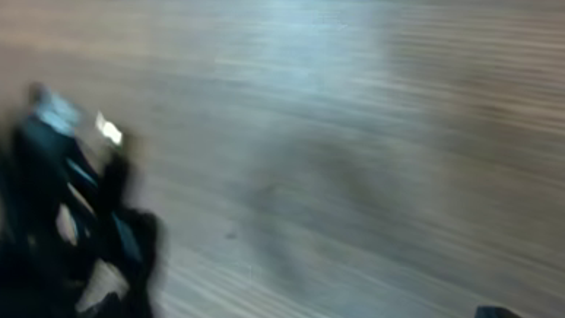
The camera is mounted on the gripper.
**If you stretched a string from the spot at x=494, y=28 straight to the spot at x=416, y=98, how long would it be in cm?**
Taking depth into account, the spot at x=494, y=28 and the spot at x=416, y=98 are 4.8 cm apart.

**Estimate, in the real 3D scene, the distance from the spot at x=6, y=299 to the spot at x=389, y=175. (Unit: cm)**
Taking depth into account, the spot at x=6, y=299 and the spot at x=389, y=175 are 17.7 cm apart.

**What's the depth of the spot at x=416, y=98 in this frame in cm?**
Relative to the camera, the spot at x=416, y=98 sits at a depth of 23.8 cm.

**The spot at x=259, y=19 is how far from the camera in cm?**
The depth at the spot at x=259, y=19 is 29.7 cm.

